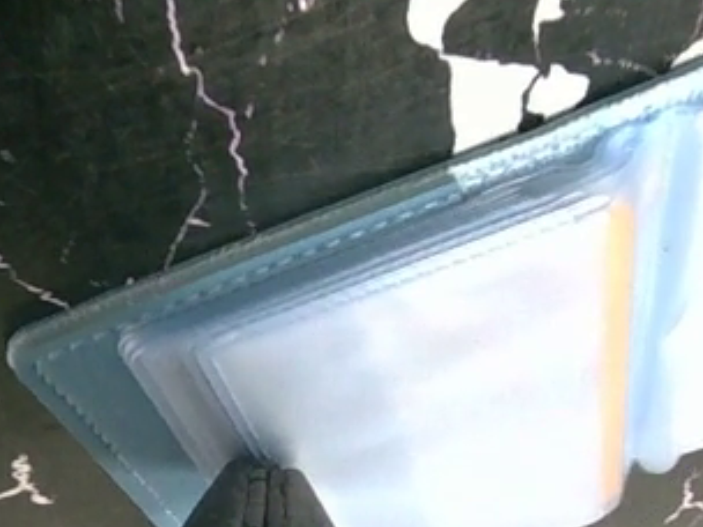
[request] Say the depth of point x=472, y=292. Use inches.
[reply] 5 in.
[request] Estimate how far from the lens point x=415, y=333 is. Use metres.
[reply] 0.13 m.
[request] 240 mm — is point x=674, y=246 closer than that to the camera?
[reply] Yes.
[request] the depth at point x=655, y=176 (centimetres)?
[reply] 13 cm.
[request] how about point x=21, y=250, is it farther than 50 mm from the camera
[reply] Yes.
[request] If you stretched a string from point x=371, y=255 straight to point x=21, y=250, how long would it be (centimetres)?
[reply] 4 cm.
